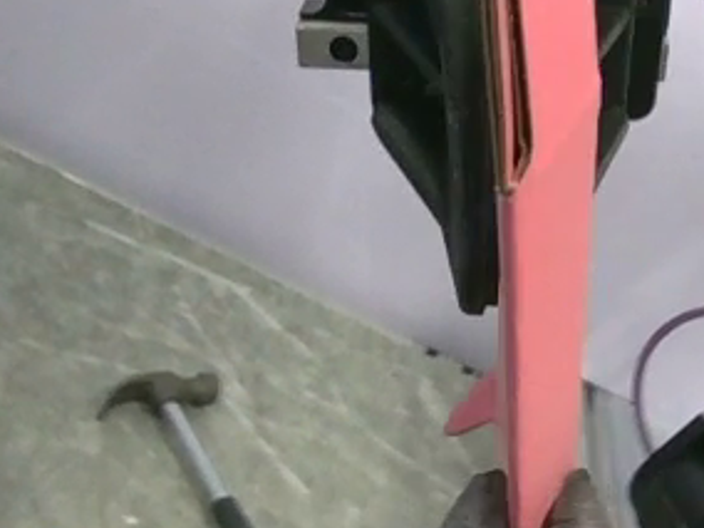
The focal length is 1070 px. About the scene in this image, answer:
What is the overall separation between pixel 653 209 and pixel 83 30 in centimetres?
39.1

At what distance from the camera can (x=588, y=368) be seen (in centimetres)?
80.6

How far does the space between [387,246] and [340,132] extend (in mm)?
87

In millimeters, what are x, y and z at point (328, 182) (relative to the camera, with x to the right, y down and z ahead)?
(-12, -55, 761)

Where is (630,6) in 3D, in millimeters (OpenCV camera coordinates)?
(57, -53, 218)

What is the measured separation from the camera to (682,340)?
0.782 m

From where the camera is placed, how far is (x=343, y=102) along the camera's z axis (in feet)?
2.421

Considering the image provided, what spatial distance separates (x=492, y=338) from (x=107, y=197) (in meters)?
0.274

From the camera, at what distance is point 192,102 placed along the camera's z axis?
752 mm

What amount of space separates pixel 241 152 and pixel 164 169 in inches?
2.13

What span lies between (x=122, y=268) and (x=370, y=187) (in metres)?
0.181

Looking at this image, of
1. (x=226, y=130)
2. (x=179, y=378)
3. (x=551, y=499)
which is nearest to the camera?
(x=551, y=499)

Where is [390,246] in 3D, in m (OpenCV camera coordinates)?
(0.030, -0.012, 0.775)

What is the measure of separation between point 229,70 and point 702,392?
1.365 ft

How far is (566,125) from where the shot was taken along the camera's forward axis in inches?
4.51

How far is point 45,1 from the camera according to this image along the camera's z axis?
73.9cm

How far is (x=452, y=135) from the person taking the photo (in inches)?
7.13

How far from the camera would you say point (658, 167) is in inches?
28.63

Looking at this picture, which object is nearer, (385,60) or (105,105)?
(385,60)

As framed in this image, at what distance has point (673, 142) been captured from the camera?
71.7cm

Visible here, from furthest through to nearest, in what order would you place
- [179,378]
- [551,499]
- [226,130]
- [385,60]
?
1. [226,130]
2. [179,378]
3. [385,60]
4. [551,499]

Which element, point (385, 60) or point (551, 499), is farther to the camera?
point (385, 60)
